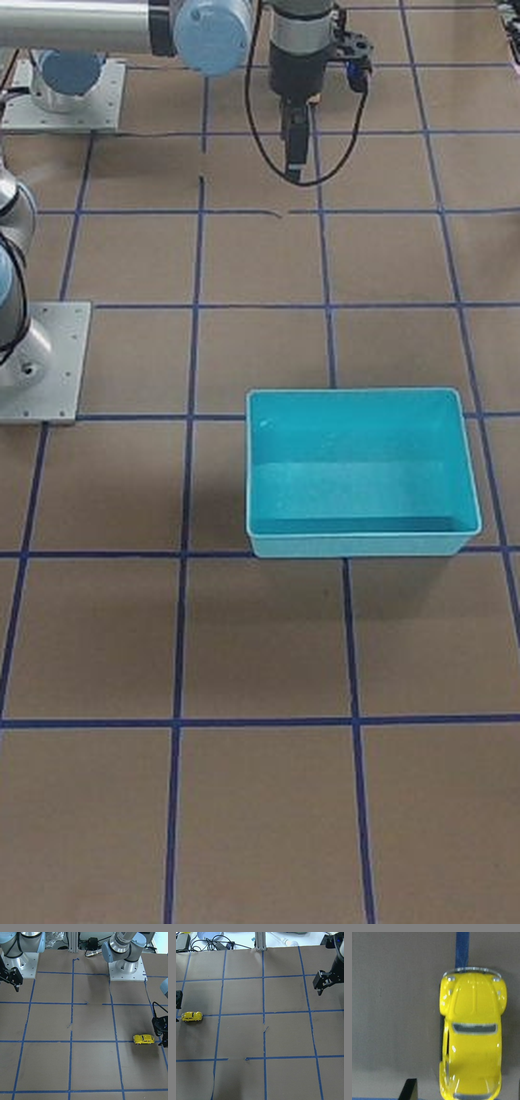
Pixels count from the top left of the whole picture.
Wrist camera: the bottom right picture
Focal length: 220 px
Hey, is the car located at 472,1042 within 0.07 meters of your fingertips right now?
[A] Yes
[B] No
[A] Yes
